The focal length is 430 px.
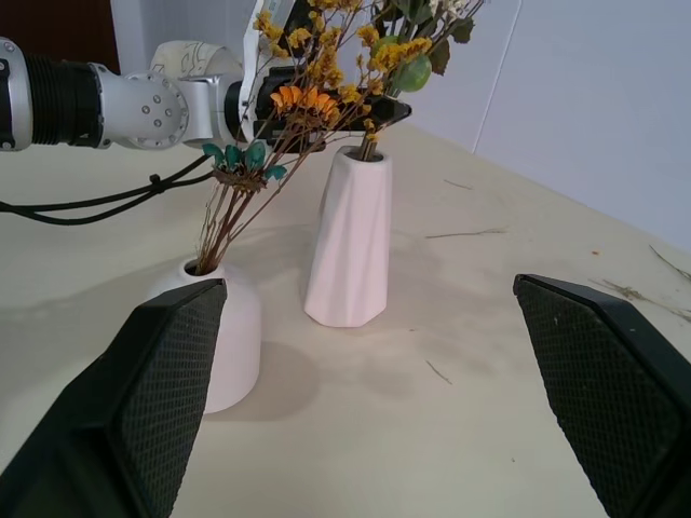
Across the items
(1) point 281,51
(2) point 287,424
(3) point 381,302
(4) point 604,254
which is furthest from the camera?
(4) point 604,254

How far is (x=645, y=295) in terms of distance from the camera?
0.480 meters

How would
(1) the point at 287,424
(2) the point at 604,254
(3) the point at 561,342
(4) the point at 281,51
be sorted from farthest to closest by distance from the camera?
(2) the point at 604,254 > (1) the point at 287,424 > (4) the point at 281,51 > (3) the point at 561,342

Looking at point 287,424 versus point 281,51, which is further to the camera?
point 287,424

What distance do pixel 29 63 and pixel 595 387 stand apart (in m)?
0.323

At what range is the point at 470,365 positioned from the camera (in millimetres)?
357

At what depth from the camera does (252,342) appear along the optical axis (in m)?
0.269

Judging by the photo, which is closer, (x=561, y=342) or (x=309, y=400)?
(x=561, y=342)

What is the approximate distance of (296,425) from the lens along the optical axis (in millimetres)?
287

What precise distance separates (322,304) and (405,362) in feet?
0.274

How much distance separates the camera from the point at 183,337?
7.7 cm

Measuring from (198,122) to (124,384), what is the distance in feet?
0.968

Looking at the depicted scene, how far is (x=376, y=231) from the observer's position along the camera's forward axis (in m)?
0.330

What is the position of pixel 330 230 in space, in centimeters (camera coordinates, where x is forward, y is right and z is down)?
(32.8, -0.6, -2.0)

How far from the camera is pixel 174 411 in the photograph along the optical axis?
0.238 ft

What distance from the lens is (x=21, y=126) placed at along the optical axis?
10.03 inches

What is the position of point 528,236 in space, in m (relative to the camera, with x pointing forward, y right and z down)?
(0.552, 0.250, -0.025)

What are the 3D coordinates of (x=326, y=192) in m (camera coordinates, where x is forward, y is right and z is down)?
(0.332, -0.009, -0.050)

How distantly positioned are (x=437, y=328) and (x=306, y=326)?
0.121 m

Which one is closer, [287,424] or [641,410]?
[641,410]

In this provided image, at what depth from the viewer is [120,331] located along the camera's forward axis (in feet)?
0.235

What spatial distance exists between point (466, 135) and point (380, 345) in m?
0.648

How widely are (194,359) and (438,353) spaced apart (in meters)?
0.309
